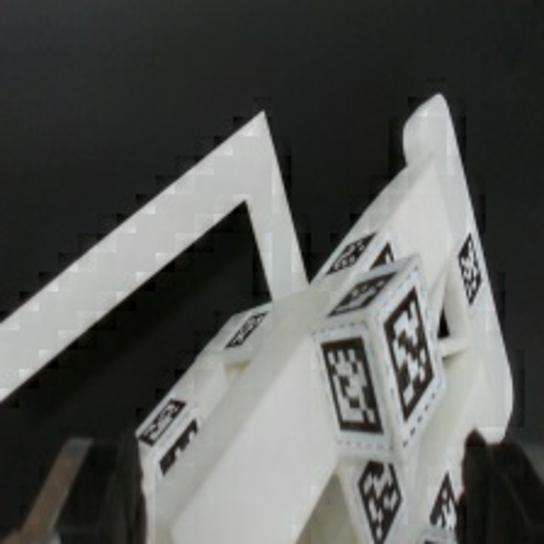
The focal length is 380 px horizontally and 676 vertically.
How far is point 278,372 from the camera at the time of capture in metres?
0.142

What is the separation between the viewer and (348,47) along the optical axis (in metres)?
0.241

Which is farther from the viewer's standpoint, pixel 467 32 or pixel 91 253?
pixel 467 32

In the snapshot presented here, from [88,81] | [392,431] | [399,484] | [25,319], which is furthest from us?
[88,81]

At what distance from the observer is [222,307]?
239mm

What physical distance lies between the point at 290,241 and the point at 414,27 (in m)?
0.116

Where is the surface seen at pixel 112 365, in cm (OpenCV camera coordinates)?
(-10.0, 3.4, 23.6)

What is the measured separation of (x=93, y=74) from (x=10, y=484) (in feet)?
0.489

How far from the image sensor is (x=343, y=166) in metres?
0.244

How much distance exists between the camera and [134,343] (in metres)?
0.236

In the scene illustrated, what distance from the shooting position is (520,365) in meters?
0.264

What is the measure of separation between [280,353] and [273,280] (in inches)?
2.37

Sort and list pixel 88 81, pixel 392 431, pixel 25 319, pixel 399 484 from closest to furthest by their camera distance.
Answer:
1. pixel 392 431
2. pixel 399 484
3. pixel 25 319
4. pixel 88 81

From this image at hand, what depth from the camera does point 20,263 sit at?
22.7 cm

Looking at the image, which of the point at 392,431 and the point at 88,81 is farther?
the point at 88,81

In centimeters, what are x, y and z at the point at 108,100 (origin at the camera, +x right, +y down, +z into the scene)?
(-9.9, -5.5, 22.7)

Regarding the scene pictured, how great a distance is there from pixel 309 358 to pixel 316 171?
111 millimetres

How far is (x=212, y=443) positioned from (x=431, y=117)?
166 mm

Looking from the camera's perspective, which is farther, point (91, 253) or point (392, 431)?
point (91, 253)

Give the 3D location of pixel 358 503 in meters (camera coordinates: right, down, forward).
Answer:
(0.033, 0.054, 0.155)

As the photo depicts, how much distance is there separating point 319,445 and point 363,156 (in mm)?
132

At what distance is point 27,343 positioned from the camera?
7.88 inches

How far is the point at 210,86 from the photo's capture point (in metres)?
0.233
